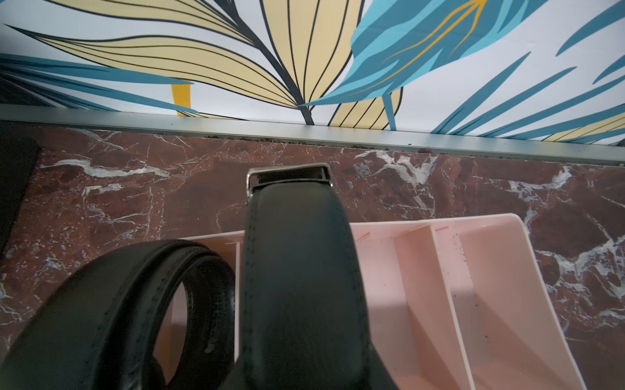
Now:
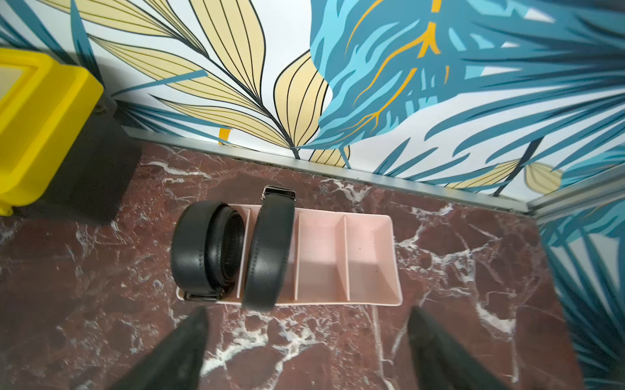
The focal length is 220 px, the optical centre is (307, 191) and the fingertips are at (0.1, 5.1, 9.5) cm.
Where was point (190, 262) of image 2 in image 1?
out of view
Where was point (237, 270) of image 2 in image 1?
[227, 368]
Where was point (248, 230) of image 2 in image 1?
[239, 285]
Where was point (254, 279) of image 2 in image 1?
out of view
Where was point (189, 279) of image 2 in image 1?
out of view
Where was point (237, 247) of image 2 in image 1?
[225, 321]
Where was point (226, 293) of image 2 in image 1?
out of view
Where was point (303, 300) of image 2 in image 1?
out of view
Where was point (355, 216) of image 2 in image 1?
[454, 224]
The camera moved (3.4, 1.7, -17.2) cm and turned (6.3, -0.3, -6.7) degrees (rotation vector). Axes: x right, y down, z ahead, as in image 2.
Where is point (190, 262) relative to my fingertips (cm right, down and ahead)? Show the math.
Same point in image 1: out of view, so can't triangulate
Estimated depth ≈ 22.9 cm
Right of the camera ≈ -12.2 cm
Down from the camera ≈ 6.9 cm
From the fingertips = (right, down, depth) - fingertips = (-12.2, 6.9, 22.9) - (0.1, 5.1, 9.5) = (-12.3, 1.8, 13.4) cm
Between the fingers? no
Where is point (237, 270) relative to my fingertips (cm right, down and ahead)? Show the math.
Same point in image 1: (227, 368)
Lens distortion: small
Corrected for the turn = (227, 368) rotated by (-6.3, 0.3, 6.7) degrees = (197, 399)
Disparity in y = 399 - 270 = 129 px
Pixels from centre = 399 - 191 = 208 px
Depth = (focal length * move down - pixels from centre * move ahead) / disparity = (220 * 1.7 - 208 * (-17.2)) / 129 = (374 - (-3577.6)) / 129 = 3951.6 / 129 = 30.6 cm
Right of the camera ≈ -9.8 cm
Down from the camera ≈ 10.2 cm
From the fingertips = (right, down, depth) - fingertips = (-9.8, 10.2, 30.6) - (0.1, 5.1, 9.5) = (-9.9, 5.1, 21.1) cm
Between the fingers? no
